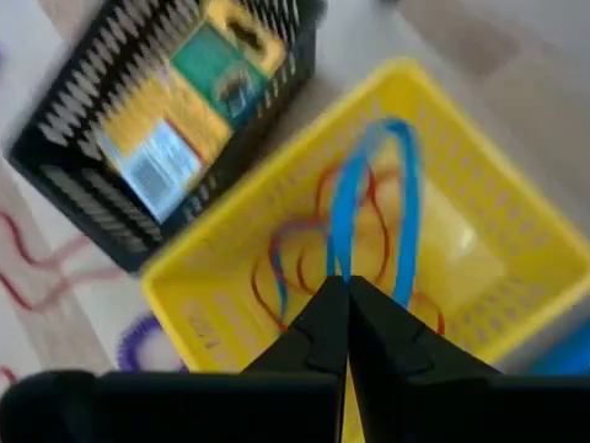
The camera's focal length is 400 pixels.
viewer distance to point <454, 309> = 0.192 m.
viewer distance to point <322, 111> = 0.229 m.
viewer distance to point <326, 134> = 0.172 m.
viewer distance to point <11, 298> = 0.277 m.
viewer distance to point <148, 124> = 0.232 m.
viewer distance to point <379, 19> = 0.226 m.
